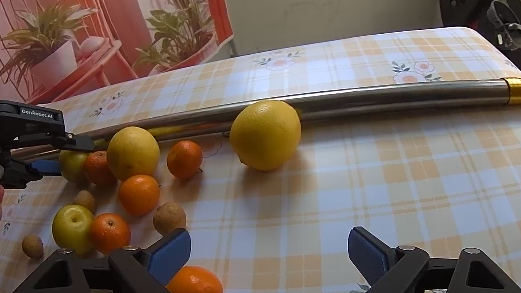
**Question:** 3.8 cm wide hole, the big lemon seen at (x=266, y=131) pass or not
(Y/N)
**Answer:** N.

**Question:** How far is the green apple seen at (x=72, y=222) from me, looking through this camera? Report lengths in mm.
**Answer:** Approx. 222 mm.

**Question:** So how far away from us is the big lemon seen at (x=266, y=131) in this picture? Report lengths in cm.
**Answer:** Approx. 23.7 cm.

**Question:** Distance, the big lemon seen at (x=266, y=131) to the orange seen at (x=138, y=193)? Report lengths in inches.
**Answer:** Approx. 4.9 in.

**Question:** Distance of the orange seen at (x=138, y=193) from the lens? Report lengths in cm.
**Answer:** Approx. 24.6 cm.

